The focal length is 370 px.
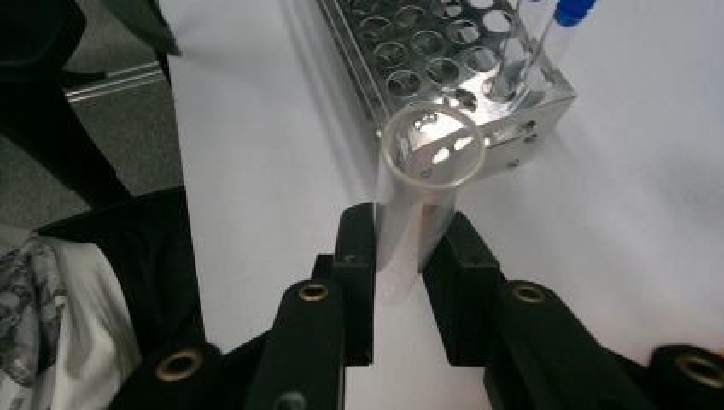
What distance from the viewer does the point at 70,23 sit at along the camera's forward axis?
299 millimetres

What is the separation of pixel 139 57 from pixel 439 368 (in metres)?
1.404

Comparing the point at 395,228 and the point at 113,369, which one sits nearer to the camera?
the point at 395,228

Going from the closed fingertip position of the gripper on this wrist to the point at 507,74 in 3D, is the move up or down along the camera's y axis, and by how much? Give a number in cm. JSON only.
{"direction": "up", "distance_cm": 8.0}

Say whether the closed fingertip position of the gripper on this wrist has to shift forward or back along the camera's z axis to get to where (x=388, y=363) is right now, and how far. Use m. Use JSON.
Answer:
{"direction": "forward", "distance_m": 0.108}

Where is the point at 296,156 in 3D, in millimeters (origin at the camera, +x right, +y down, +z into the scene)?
(-49, -37, 280)

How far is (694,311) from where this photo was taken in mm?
223

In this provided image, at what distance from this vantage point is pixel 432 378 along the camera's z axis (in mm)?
216

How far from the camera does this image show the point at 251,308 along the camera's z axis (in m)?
0.238

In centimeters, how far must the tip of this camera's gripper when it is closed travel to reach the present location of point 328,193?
15.8

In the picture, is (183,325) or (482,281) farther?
(183,325)

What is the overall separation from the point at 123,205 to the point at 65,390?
268 mm

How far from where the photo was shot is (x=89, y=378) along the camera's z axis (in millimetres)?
281

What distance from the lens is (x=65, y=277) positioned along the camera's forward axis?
33.3 centimetres

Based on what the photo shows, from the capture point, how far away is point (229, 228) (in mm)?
260

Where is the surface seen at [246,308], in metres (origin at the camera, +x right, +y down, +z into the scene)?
(-0.074, 0.066, 0.238)

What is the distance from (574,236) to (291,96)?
0.766 feet

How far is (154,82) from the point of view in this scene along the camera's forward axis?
1.184 m

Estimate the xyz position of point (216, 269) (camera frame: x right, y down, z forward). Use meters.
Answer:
(-0.098, 0.043, 0.249)

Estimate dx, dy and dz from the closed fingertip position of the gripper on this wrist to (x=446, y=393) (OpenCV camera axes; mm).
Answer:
(40, 102, 100)

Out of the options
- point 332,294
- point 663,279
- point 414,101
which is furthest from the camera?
point 663,279

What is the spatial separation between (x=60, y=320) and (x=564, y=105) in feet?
1.304

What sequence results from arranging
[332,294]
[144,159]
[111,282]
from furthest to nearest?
[144,159], [111,282], [332,294]

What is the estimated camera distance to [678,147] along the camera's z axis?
26.7 cm

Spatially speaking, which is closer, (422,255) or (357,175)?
(422,255)

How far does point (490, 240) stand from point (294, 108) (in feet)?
0.588

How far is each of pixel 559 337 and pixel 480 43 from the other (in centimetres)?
20.1
